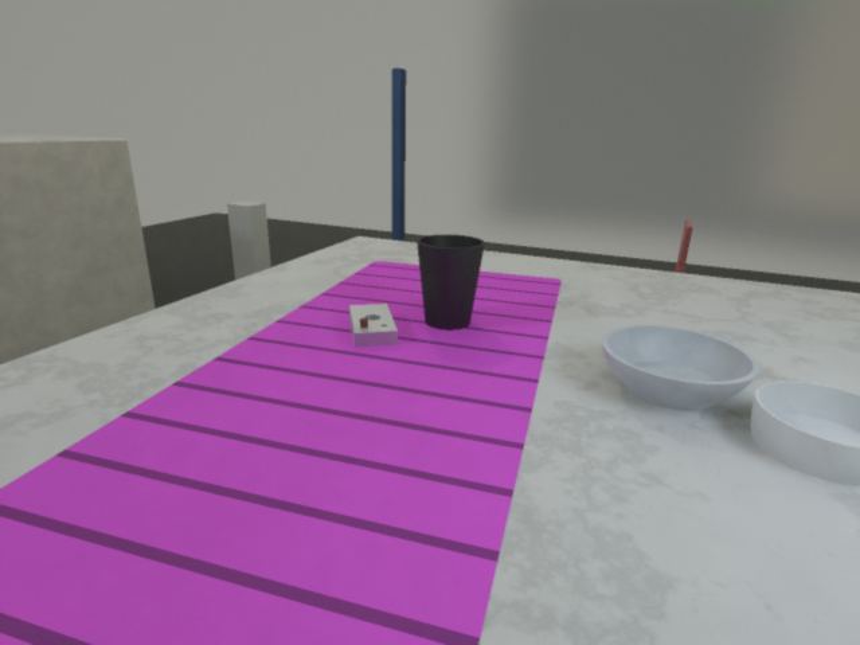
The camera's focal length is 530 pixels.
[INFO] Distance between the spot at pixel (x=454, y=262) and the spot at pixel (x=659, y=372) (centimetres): 20.0 cm
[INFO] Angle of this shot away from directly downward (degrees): 69 degrees
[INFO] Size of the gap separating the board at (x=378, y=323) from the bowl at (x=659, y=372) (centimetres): 17.8 cm
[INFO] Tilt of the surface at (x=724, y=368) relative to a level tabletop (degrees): 54 degrees
